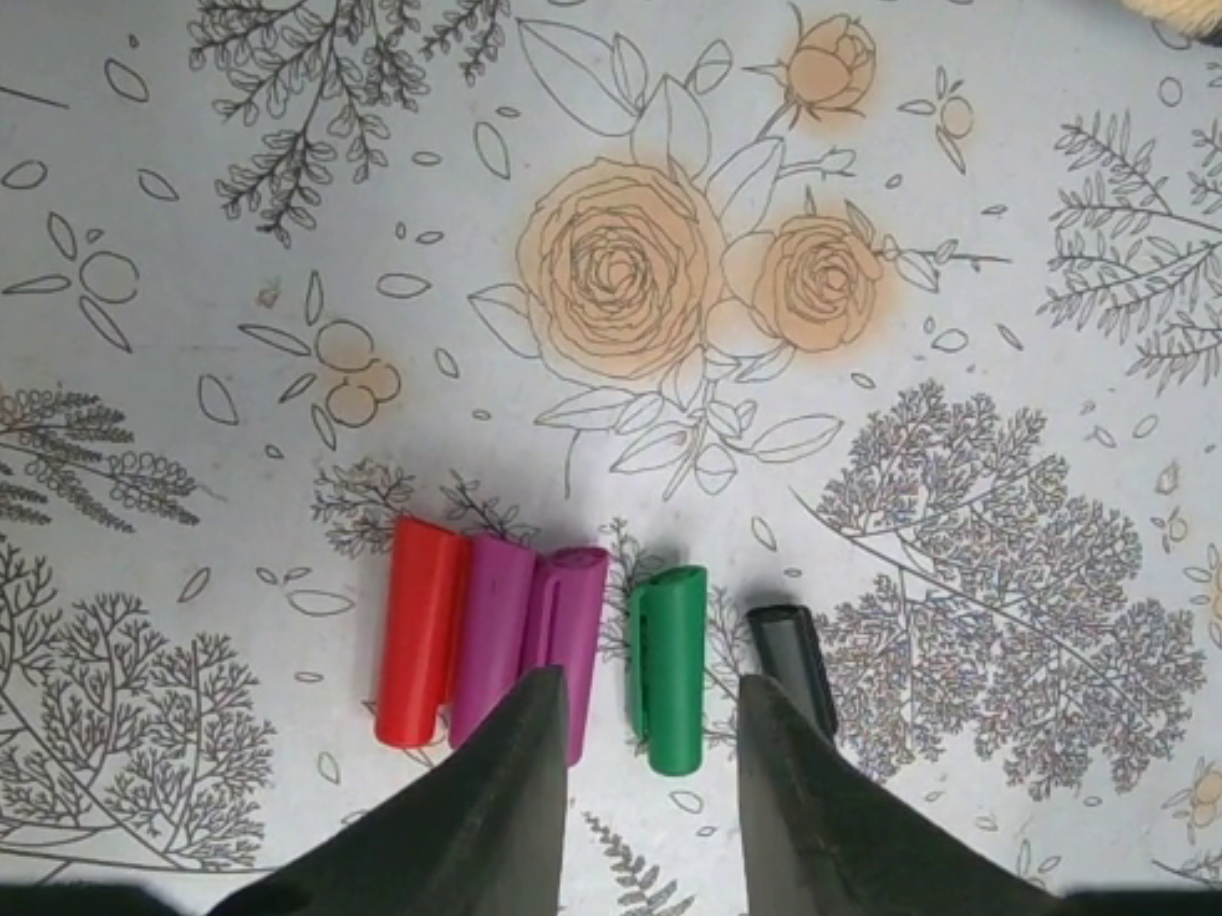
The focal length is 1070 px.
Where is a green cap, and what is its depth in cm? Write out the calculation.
Pixel: (670, 675)
Opposite edges: (666, 568), (666, 775)
Size in pixels = 775 - 568 = 207 px
Actual size: about 4.2 cm
Distance = focal length * actual size / size in pixels = 1070 * 4.2 / 207 = 21.7 cm
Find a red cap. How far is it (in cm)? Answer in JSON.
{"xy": [419, 630], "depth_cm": 18.6}
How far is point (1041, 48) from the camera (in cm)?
21.5
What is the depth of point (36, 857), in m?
0.18
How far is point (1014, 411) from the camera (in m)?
0.23
